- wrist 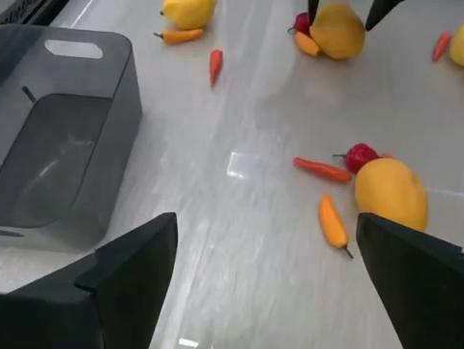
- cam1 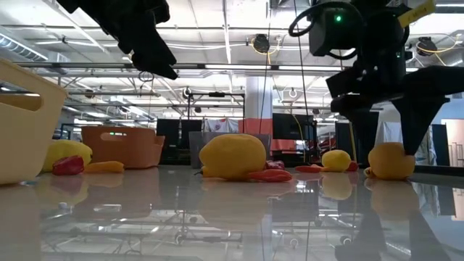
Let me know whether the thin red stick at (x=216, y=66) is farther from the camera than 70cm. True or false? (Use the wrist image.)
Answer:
False
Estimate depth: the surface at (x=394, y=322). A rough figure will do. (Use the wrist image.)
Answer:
It's roughly 9cm from the lens.
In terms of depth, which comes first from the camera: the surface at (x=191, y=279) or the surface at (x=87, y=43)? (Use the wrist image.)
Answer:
It looks like the surface at (x=191, y=279) is nearer.
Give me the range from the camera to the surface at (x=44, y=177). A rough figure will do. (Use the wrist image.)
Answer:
That's 31cm.
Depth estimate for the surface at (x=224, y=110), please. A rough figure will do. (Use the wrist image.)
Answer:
36cm, roughly.
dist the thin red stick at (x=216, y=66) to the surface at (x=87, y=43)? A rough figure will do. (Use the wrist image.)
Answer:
Close to 14cm.
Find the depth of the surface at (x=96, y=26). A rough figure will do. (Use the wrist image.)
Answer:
Looks like 43cm.
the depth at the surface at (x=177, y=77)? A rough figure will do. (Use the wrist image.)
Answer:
Somewhere near 38cm.
